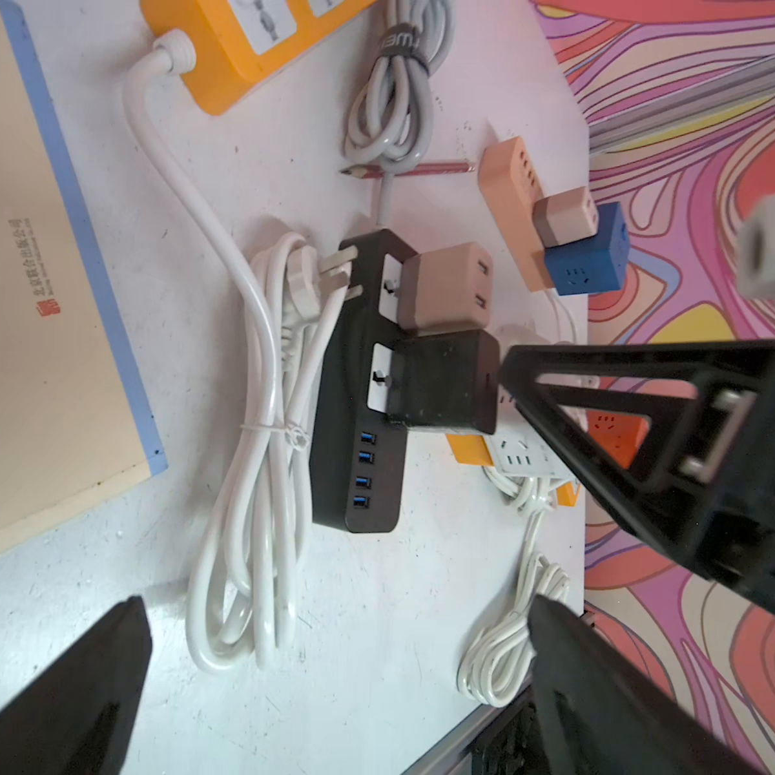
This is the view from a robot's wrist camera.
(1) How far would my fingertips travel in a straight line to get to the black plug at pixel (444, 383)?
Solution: ~149 mm
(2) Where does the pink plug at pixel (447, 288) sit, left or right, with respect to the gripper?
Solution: right
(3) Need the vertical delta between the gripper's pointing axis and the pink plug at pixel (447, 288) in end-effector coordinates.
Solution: up by 24 mm
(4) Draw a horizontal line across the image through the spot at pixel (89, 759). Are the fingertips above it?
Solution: yes
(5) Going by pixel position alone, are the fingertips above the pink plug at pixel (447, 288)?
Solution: no
